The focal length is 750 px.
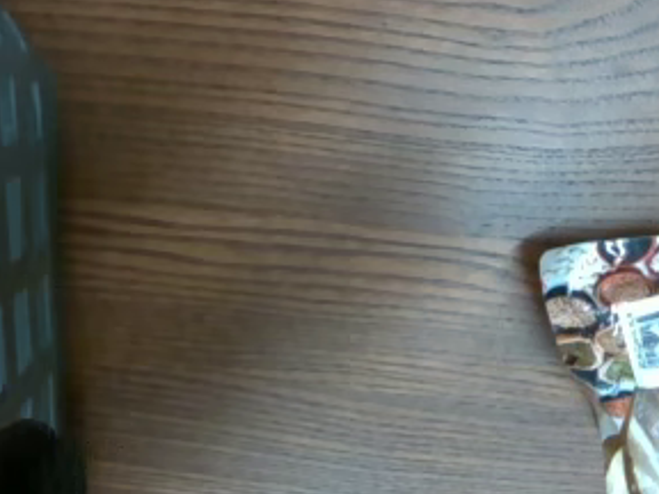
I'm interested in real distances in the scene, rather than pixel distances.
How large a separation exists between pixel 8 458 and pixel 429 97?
24.5 centimetres

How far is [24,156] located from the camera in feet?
0.910

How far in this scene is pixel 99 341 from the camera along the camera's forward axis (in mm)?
335

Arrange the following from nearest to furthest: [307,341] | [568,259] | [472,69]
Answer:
[568,259], [472,69], [307,341]

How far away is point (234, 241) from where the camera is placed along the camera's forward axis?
324mm

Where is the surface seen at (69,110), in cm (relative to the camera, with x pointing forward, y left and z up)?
(32.1, 10.6, 5.7)

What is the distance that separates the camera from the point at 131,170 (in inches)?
12.70

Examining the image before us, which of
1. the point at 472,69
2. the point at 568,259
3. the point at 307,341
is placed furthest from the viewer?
the point at 307,341

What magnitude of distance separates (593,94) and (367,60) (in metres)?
0.097

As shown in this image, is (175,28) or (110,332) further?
(110,332)

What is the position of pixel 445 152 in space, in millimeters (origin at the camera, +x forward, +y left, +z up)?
(310, -49, 40)

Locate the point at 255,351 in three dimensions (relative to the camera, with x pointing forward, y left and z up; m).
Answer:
(0.330, 0.030, -0.044)

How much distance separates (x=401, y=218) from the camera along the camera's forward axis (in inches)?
12.46

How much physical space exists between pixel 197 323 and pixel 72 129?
0.317 ft

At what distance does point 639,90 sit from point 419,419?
0.172 metres

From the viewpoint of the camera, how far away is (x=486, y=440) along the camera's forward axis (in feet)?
1.078

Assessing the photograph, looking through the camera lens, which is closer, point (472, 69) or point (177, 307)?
point (472, 69)

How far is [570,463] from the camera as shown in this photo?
0.327 m

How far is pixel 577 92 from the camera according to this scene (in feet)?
0.991

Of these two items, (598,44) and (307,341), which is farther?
(307,341)

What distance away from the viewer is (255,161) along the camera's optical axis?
0.318 m

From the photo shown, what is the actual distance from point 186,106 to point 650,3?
20.0 centimetres

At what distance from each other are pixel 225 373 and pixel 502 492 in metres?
0.133
